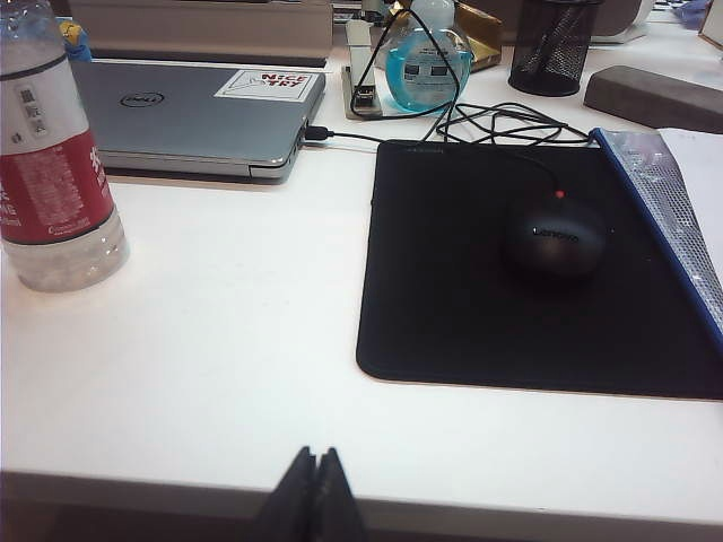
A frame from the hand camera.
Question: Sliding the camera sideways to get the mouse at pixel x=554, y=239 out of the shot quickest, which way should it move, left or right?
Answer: left

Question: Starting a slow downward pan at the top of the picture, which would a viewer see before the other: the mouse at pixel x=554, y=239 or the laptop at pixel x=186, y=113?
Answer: the laptop

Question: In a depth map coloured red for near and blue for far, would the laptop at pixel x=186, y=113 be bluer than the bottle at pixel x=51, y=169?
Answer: yes

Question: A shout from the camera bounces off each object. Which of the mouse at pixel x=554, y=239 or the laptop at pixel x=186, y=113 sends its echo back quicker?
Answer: the mouse

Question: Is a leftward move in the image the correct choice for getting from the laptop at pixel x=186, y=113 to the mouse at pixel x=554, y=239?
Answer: no

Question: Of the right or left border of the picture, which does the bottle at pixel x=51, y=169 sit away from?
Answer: right

